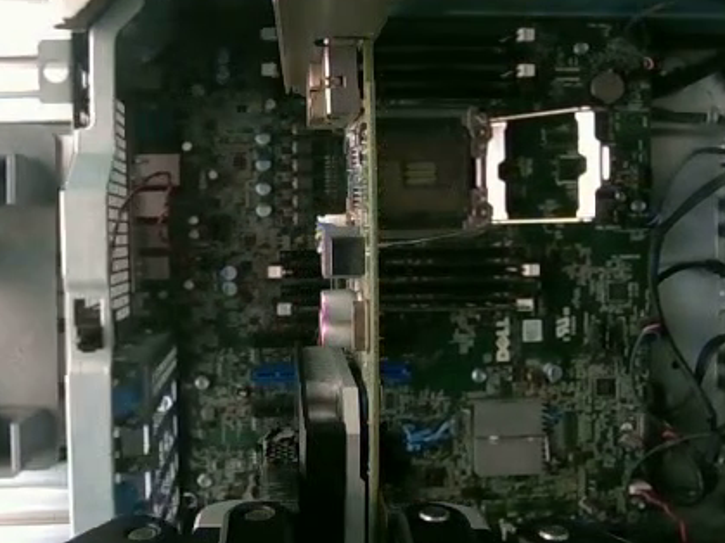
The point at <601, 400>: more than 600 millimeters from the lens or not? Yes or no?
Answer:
no
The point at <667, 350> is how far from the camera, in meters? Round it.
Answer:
0.44 meters
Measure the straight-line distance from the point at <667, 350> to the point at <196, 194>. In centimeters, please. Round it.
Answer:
31 centimeters
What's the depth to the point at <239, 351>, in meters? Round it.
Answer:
0.40 meters
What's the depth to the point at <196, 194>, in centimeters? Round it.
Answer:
39 centimeters
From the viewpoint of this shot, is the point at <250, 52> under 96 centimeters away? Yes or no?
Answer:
yes
